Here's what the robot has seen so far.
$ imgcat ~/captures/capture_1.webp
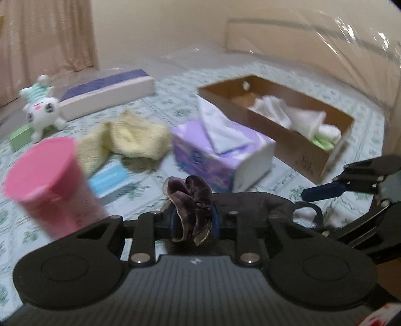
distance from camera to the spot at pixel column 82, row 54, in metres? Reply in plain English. It's 1.439m away.
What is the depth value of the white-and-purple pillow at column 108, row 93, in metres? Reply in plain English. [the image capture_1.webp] About 0.518m from the camera.
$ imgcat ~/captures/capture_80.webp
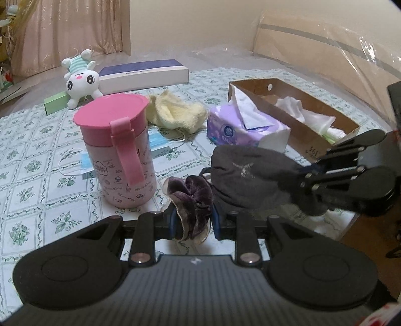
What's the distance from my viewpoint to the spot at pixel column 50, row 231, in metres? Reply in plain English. It's roughly 0.191m from the lens.
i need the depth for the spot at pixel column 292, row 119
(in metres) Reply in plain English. Maybe 0.340m.
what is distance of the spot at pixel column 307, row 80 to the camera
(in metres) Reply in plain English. Around 0.926m.
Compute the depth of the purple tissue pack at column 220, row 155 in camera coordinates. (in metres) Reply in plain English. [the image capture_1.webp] 0.228m or so.
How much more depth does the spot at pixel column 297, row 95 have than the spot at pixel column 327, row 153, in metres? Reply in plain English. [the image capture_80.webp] My estimate is 0.314m.
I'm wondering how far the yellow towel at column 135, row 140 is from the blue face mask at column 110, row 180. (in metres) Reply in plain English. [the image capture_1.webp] It's about 0.082m.
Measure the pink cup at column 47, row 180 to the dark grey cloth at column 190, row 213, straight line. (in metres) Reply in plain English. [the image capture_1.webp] It's about 0.113m.
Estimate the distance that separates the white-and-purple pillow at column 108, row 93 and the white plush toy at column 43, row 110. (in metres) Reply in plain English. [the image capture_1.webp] They're about 0.219m apart.
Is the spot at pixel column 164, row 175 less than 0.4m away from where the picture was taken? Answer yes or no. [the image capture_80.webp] yes
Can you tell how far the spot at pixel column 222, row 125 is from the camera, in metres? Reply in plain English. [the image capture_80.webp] Looks like 0.332m.
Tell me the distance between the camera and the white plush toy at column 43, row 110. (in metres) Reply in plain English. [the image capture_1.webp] Its depth is about 0.391m.
